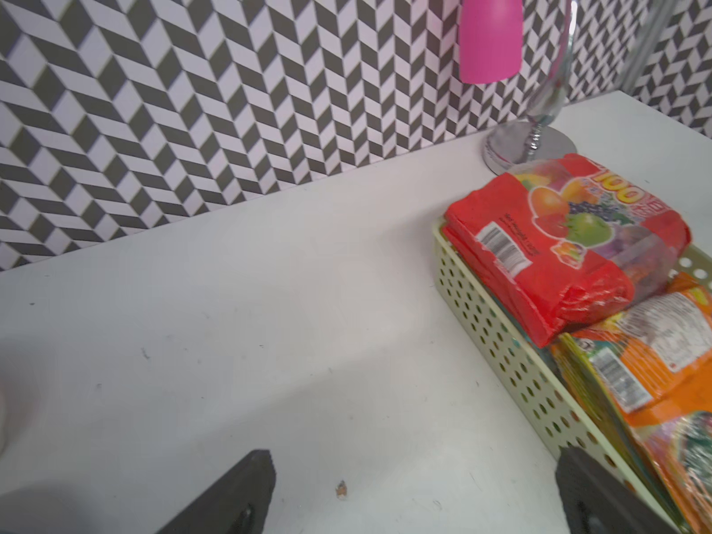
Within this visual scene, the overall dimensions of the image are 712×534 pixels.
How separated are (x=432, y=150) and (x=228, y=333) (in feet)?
1.360

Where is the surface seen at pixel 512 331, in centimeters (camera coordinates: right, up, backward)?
(12.2, -4.7, -21.5)

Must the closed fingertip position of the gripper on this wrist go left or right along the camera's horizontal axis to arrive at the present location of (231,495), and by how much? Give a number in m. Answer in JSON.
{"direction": "left", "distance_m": 0.044}

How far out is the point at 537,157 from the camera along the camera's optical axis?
44.8 centimetres

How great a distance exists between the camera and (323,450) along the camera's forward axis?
0.253m

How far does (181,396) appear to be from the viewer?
30.0 centimetres

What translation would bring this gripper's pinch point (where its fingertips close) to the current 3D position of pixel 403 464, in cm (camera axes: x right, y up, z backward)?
(2.6, -9.8, -14.6)

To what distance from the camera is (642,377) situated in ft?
0.578

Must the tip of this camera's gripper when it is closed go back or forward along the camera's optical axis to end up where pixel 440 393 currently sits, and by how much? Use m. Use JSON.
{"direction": "forward", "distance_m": 0.174}

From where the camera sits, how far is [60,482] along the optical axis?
26.9 cm

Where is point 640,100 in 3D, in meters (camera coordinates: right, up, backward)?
(0.658, 0.364, -0.626)

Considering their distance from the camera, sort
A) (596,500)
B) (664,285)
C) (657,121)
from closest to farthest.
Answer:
(596,500)
(664,285)
(657,121)

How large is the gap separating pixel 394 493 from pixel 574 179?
0.991ft

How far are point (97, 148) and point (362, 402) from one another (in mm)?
393

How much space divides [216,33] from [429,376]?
0.397 metres

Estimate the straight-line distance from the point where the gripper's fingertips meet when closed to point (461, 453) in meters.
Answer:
0.186

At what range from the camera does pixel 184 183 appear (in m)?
0.439

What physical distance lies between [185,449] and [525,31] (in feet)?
2.210

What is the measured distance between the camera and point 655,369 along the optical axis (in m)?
0.177

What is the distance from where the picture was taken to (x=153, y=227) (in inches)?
18.18

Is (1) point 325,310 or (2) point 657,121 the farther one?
(2) point 657,121

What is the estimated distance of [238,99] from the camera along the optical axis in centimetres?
39.6

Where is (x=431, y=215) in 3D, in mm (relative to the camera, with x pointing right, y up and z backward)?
(111, 68, -418)

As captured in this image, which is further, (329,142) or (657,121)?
(657,121)

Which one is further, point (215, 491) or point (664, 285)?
point (664, 285)

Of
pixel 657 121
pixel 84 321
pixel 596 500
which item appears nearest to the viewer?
pixel 596 500

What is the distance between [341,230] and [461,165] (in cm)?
23.5
